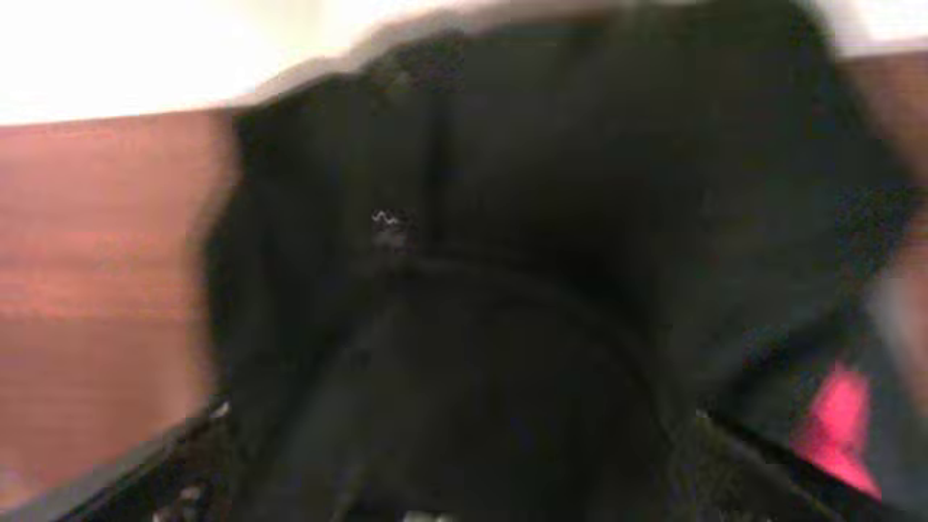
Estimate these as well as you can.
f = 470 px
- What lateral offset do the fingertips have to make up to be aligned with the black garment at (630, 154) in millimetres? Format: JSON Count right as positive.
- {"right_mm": 86}
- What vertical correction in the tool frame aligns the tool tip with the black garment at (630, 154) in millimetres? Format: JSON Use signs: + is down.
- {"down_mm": -20}
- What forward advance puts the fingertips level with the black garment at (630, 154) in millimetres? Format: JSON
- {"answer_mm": 169}
